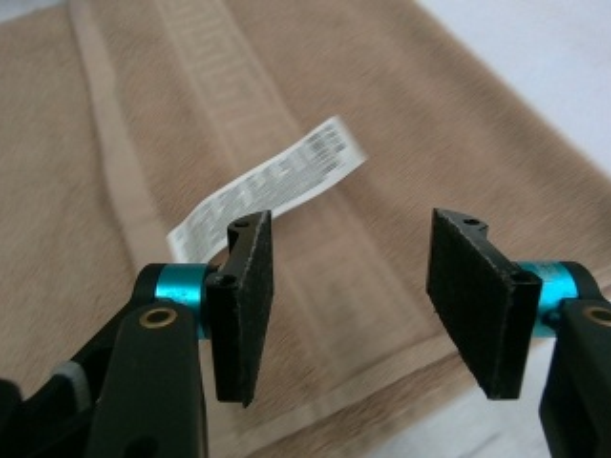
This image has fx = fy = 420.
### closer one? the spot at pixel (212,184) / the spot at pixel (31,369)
spot at pixel (31,369)

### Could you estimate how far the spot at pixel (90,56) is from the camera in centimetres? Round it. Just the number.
27

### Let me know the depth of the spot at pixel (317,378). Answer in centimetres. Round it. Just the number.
16

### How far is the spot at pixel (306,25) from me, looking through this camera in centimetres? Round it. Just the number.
27

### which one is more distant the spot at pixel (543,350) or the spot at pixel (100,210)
spot at pixel (100,210)

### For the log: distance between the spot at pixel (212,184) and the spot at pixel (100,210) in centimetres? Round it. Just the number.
6

